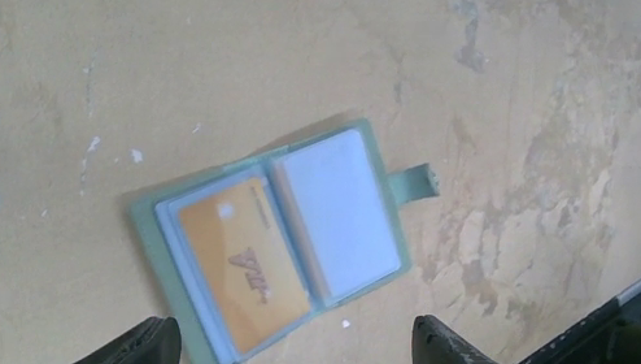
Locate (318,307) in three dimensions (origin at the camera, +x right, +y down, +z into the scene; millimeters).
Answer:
(-1, 76, 333)

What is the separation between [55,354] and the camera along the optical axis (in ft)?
0.852

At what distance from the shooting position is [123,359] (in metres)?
0.103

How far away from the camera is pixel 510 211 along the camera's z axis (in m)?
0.449

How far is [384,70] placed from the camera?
1.276 feet

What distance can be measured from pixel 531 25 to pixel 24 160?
0.404 metres

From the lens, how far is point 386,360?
0.367 meters

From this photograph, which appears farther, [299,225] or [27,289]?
[299,225]

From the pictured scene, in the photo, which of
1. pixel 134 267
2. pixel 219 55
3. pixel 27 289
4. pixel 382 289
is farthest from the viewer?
pixel 382 289

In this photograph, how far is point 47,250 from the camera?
0.863ft

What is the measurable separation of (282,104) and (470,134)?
16.4 cm

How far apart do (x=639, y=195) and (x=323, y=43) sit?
1.278 feet

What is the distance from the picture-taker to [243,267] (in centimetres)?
30.4

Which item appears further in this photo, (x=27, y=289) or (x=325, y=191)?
(x=325, y=191)

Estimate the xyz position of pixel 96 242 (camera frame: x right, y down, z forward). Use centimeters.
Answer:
(-11.1, 3.0, 27.6)

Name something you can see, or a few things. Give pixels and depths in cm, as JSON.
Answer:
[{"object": "card holder", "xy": [406, 186], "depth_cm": 37.3}, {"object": "gold card", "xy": [243, 265], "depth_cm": 30.4}]

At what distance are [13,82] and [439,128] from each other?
10.79 inches

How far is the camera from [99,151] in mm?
282
